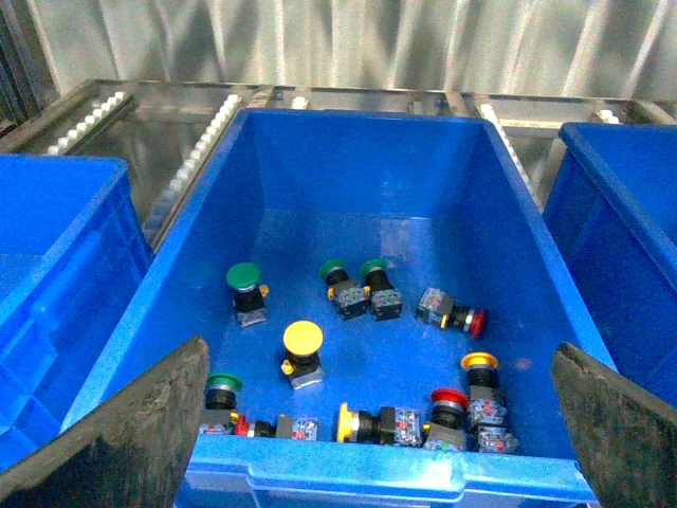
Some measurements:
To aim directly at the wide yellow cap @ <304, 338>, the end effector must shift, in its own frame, down.
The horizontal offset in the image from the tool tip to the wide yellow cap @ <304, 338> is 0.043 m to the left.
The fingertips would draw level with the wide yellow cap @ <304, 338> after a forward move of 0.255 m.
